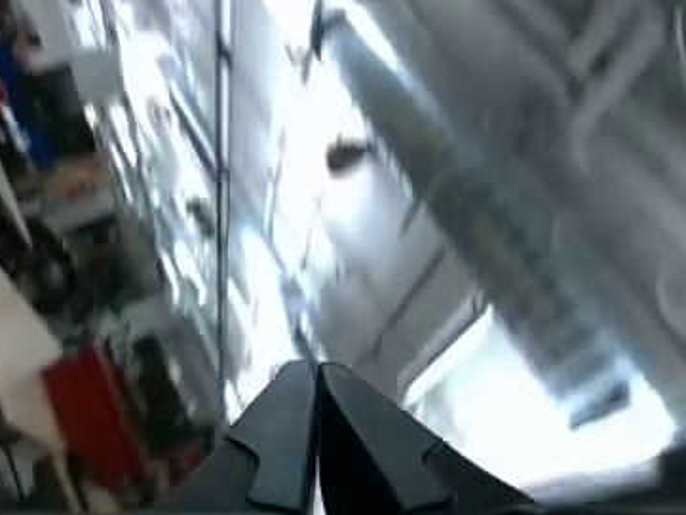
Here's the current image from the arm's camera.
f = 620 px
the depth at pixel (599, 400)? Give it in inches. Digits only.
102.4

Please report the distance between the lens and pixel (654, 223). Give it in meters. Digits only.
2.310

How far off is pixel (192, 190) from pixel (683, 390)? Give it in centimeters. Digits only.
366.9

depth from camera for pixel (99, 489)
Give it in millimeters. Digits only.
2129

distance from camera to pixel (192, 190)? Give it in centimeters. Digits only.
488.8

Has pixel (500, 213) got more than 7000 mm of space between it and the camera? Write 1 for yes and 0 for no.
0

